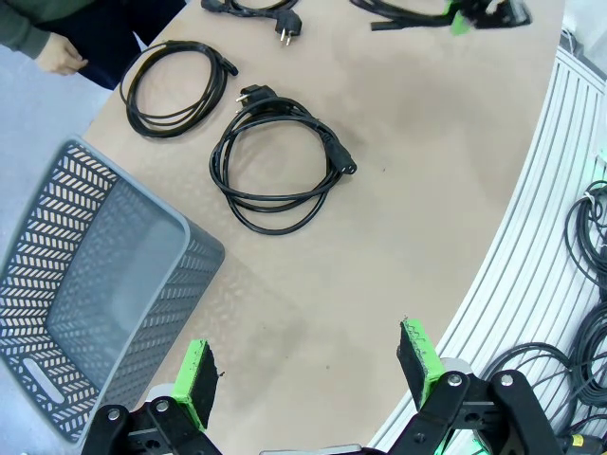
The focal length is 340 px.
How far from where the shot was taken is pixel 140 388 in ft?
1.21

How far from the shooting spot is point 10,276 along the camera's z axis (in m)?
0.33

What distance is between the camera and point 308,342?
385 millimetres

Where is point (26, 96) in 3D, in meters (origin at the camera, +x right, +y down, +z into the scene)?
(-1.637, -0.838, 1.484)

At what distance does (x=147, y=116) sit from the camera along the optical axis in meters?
0.43

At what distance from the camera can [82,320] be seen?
417 mm

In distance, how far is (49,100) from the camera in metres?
1.46

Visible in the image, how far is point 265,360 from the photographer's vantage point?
0.39 m

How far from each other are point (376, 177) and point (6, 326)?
53.9 cm

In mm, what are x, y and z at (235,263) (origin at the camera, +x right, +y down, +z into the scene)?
(-73, 35, 406)

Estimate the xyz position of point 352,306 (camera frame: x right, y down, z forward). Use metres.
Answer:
(0.064, 0.083, 0.387)

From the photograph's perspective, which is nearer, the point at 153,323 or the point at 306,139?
the point at 153,323

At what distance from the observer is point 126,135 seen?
0.45m

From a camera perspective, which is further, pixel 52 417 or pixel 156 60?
pixel 156 60

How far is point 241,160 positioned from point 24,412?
681mm

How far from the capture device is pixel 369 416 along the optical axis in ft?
1.21

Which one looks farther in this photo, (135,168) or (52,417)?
(135,168)

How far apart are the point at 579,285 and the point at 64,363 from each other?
2.522ft

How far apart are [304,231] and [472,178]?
8.90 inches

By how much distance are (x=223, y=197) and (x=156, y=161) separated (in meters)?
0.12

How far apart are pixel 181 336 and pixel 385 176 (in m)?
0.32
